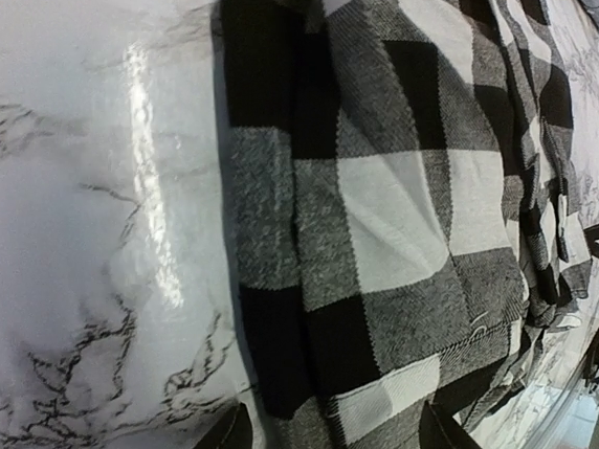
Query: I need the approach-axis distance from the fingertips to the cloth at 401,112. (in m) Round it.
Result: Estimated 0.02m.
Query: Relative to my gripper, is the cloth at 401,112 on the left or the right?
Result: My answer: right.
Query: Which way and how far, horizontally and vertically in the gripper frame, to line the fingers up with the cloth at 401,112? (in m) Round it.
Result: It's 0.02m right and 0.08m up.
